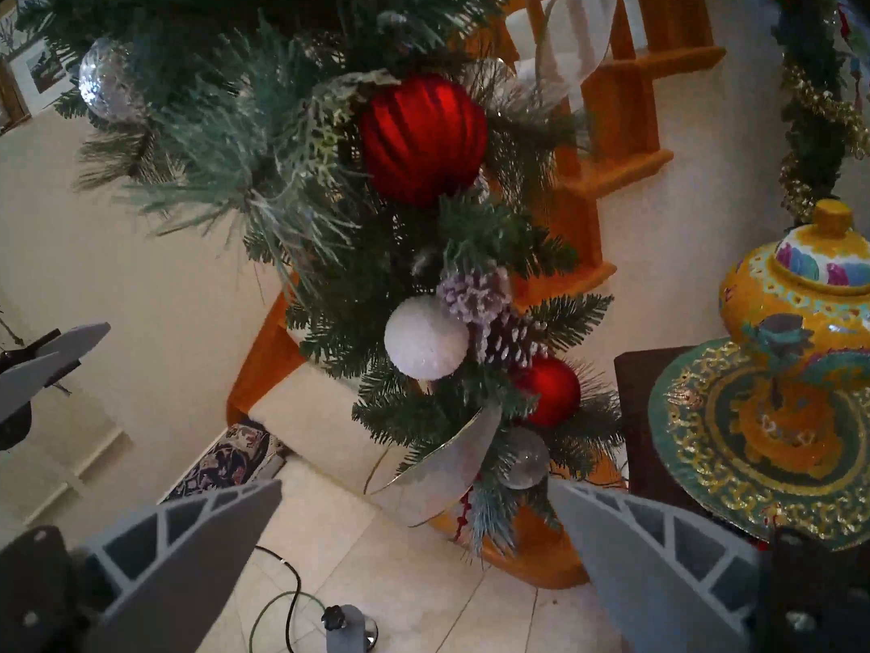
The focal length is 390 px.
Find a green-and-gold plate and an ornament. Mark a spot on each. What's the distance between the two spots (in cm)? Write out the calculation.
Green-and-gold plate: pixel (714, 470), depth ≈ 30.3 cm
Ornament: pixel (423, 127), depth ≈ 19.8 cm
Difference in the image plane ≈ 32.6 cm
Depth difference = 30.3 − 19.8 = 10.5 cm
Distance = √(difference in the image plane² + depth difference²) = √(32.6² + 10.5²) = 34.2 cm
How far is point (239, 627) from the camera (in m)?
1.100
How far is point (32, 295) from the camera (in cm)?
104.1
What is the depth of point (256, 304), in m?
1.631
